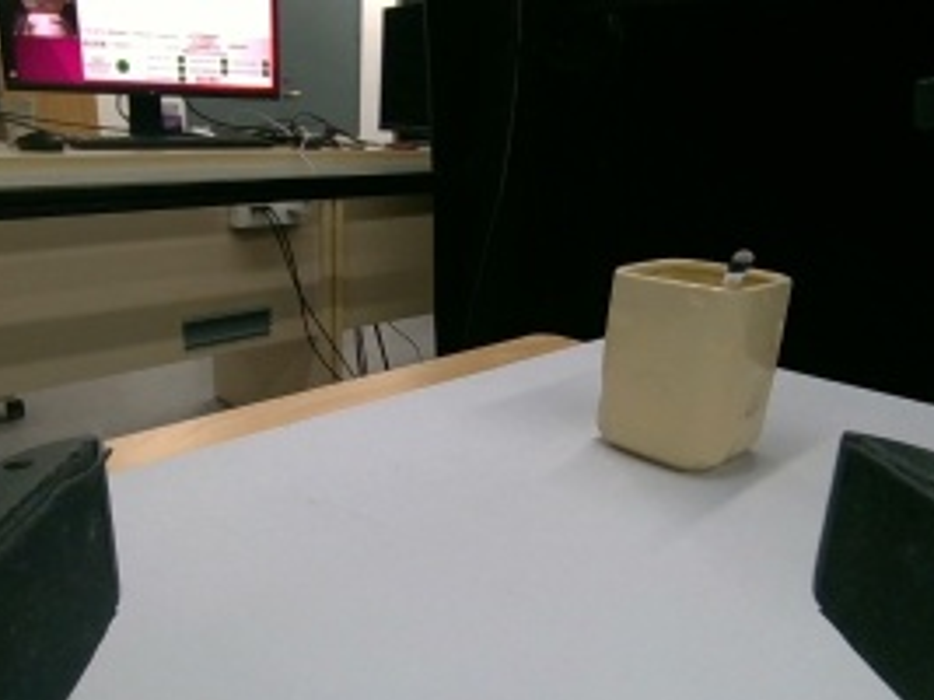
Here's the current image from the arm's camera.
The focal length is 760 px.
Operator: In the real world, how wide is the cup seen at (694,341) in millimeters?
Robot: 95
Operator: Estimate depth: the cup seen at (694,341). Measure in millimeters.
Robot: 411
